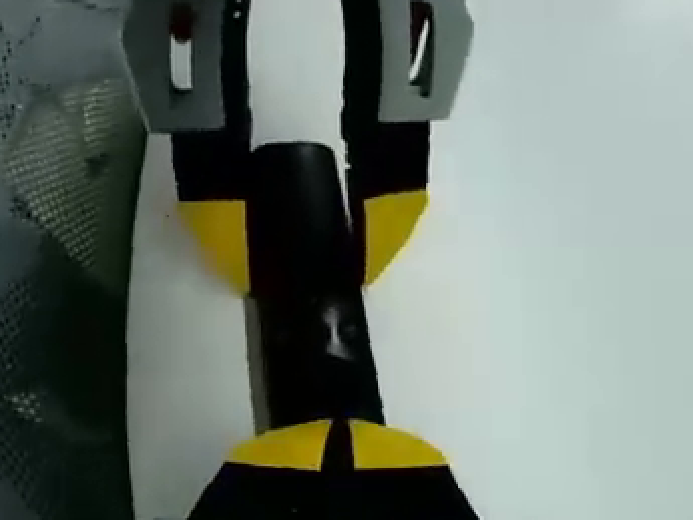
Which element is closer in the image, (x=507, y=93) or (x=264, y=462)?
(x=264, y=462)

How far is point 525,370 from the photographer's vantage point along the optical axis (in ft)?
0.50

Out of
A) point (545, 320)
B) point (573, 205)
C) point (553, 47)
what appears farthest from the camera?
point (553, 47)

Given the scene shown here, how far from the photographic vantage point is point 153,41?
8.5 centimetres

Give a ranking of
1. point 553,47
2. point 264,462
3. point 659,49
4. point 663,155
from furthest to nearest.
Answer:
point 659,49, point 553,47, point 663,155, point 264,462

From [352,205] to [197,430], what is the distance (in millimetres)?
92

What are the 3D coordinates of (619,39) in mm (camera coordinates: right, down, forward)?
(258, -196, 292)

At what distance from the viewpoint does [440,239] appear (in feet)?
0.57

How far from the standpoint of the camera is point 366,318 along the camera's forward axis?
0.514 feet

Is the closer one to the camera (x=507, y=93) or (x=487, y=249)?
(x=487, y=249)

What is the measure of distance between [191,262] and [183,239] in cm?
1.1

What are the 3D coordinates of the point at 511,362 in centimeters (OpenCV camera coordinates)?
(6.4, 4.1, 15.4)

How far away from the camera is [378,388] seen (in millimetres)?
145

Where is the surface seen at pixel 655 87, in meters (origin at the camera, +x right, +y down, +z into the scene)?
(0.265, -0.137, 0.265)

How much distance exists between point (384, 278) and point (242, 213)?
66 mm

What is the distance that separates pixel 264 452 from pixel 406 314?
8.8cm

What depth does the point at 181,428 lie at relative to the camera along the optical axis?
130 millimetres

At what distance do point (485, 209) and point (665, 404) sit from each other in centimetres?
13.4

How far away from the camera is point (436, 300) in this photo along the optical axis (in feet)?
0.54

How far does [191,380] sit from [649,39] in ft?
1.59

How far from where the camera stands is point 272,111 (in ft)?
0.64

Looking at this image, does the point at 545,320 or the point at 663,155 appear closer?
the point at 545,320

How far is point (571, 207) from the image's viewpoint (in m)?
0.19
